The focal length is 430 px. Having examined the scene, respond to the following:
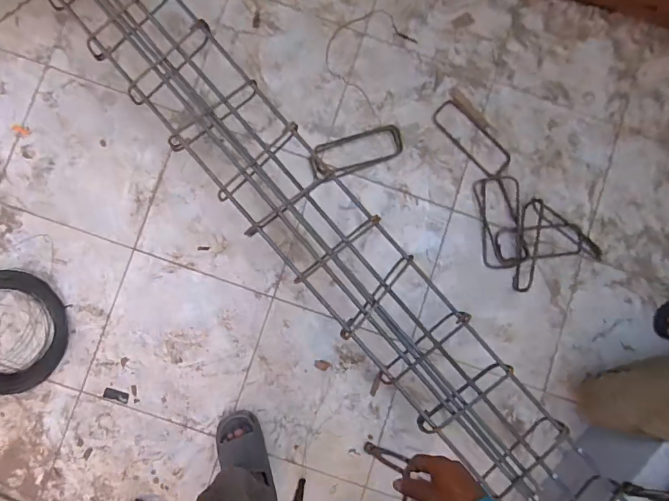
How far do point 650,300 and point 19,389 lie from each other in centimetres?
177.1

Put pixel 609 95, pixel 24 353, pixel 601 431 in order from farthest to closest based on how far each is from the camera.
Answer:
pixel 609 95 → pixel 601 431 → pixel 24 353

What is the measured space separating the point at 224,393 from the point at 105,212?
1.927ft

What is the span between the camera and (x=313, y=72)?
1.25 metres

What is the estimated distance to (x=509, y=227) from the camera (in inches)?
51.19

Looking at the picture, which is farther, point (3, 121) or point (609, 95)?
point (609, 95)

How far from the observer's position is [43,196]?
1.05m

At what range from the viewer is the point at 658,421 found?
1132mm

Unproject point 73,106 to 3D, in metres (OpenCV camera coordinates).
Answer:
(-0.724, -0.398, 1.101)

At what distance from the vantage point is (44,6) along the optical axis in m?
1.09

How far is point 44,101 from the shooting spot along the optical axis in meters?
1.09

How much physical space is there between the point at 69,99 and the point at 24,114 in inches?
5.02

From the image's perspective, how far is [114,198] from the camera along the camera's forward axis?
42.99 inches

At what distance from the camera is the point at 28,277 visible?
1018mm

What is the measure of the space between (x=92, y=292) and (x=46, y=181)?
1.075 feet

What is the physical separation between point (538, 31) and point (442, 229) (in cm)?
69.2

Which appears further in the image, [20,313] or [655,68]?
[655,68]

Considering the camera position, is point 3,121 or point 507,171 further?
point 507,171

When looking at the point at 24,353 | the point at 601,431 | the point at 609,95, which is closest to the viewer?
the point at 24,353

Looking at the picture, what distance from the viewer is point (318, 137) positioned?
4.046 feet

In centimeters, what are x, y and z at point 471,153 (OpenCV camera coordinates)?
(37.6, -27.5, 131.6)

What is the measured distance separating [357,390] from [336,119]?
75.9cm

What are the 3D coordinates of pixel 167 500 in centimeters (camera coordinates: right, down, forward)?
(-43.7, 65.3, 103.3)
